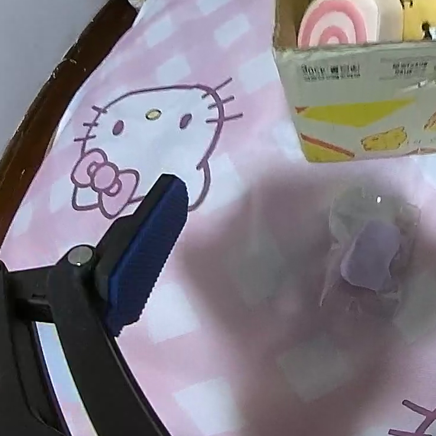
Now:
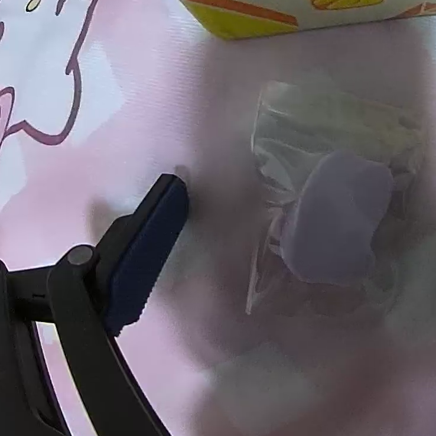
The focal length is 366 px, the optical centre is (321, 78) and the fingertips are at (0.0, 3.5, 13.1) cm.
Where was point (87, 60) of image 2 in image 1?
[216, 163]
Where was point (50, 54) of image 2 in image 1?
[177, 154]
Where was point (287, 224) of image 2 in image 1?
[345, 257]
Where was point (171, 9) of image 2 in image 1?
[278, 141]
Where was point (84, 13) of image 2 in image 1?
[211, 134]
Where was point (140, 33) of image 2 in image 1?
[257, 153]
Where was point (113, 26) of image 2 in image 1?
[237, 146]
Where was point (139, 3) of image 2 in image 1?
[256, 134]
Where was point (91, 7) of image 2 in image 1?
[218, 131]
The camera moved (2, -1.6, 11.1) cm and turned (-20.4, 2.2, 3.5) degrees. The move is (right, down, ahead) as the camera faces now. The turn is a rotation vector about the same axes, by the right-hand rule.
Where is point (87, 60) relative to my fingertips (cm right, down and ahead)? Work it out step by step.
In image 1: (216, 163)
Lens distortion: too large to triangulate
Estimated depth ≈ 13.8 cm
Right of the camera ≈ -10.4 cm
Down from the camera ≈ -0.8 cm
Offset = (right, down, depth) − fingertips = (-10.4, -0.8, 13.8) − (0.0, 3.5, 13.1) = (-10.4, -4.3, 0.7) cm
Between the fingers? no
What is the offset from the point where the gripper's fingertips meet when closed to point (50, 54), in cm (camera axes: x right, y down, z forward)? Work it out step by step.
In image 1: (177, 154)
Lens distortion: too large to triangulate
Estimated depth ≈ 14.7 cm
Right of the camera ≈ -13.7 cm
Down from the camera ≈ -1.2 cm
Offset = (right, down, depth) − fingertips = (-13.7, -1.2, 14.7) − (0.0, 3.5, 13.1) = (-13.7, -4.7, 1.6) cm
Between the fingers? no
